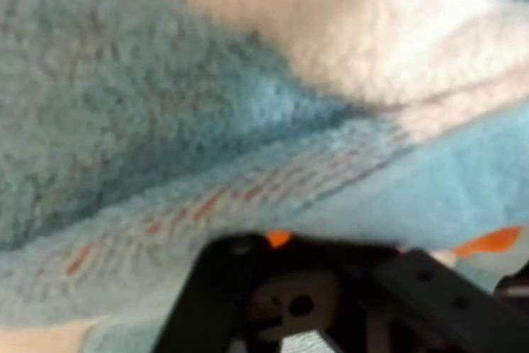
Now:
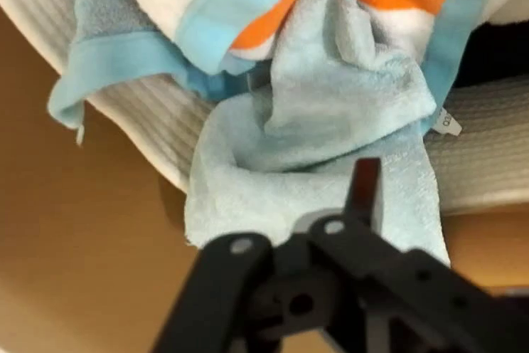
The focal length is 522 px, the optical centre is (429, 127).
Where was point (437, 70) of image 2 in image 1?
hidden
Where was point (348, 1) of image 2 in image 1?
hidden
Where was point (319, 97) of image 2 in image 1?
out of view
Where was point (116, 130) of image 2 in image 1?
out of view
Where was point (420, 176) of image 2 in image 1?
out of view
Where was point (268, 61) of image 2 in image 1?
hidden
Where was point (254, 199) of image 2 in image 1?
out of view
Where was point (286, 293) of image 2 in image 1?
on the gripper
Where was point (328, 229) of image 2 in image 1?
on the gripper
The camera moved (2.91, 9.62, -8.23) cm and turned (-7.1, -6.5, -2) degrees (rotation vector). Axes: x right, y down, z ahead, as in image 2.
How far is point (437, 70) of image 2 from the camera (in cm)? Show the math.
In image 1: hidden, so can't triangulate
Depth ~ 33.7 cm
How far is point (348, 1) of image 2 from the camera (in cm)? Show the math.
In image 1: hidden, so can't triangulate
Depth ~ 28.9 cm
